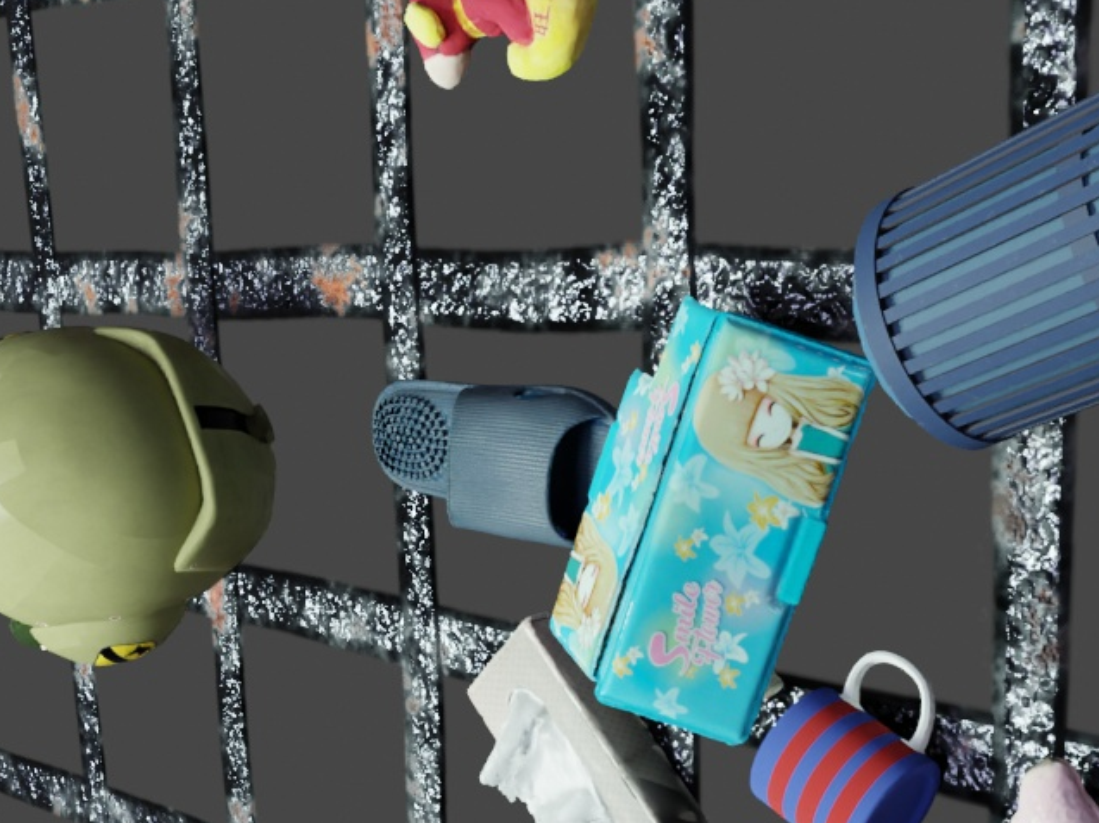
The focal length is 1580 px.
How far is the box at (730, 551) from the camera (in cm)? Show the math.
Opposite edges: (764, 322), (634, 714)
Physical size ≈ 23.2 cm
Apparent size = sqrt((764 - 634)^2 + (714 - 322)^2) = 413 px
Depth = focal length * physical size / apparent size = 1580 * 23.2 / 413 = 88.8 cm
